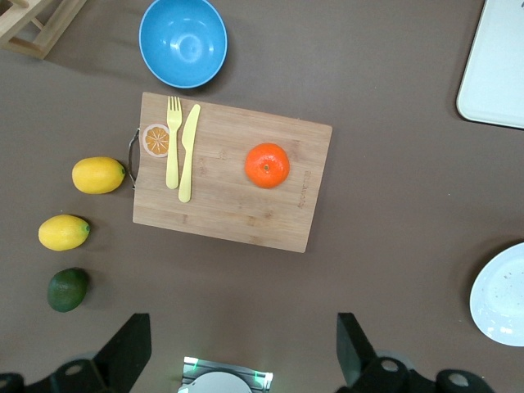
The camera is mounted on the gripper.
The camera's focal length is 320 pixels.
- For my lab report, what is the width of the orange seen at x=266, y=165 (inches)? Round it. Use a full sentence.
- The width of the orange seen at x=266, y=165 is 3in.
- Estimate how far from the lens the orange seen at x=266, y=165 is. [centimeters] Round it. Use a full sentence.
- Seen from the camera, the orange seen at x=266, y=165 lies at a depth of 51cm.
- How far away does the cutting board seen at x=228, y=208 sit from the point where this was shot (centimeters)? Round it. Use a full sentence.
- The cutting board seen at x=228, y=208 has a depth from the camera of 58cm.
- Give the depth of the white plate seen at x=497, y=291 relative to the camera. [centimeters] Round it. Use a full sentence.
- From where the picture was taken, the white plate seen at x=497, y=291 is about 62cm away.
